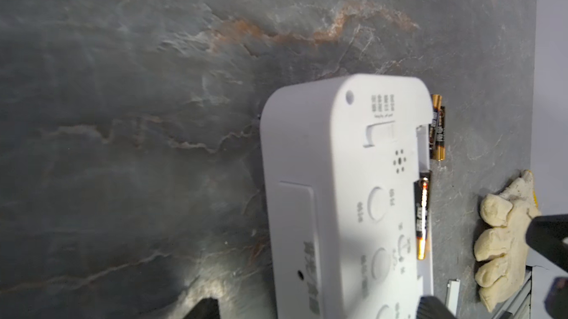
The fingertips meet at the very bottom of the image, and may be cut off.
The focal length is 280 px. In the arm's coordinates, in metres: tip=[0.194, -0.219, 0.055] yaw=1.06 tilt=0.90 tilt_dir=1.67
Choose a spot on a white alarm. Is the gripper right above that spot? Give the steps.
White alarm: at (343, 129)
Where the gripper would land: (248, 279)
Offset right in the picture ≈ 0.004 m
Offset up in the picture ≈ 0.058 m
Picture right, in the arm's axes = (cos(yaw), sin(yaw)) = (cos(1.06), sin(1.06)) = (0.489, 0.872)
Picture up, in the arm's axes = (-sin(yaw), cos(yaw)) = (-0.872, 0.489)
Move = offset right × picture right + offset up × picture up = 0.004 × (0.489, 0.872) + 0.058 × (-0.872, 0.489) = (-0.049, 0.032) m
New position = tip + move = (0.194, -0.219) + (-0.049, 0.032) = (0.145, -0.187) m
Distance to move = √((-0.049)² + 0.032²) = 0.059 m
Lined up (within 0.02 m)? 0.059 ≥ 0.02, so no
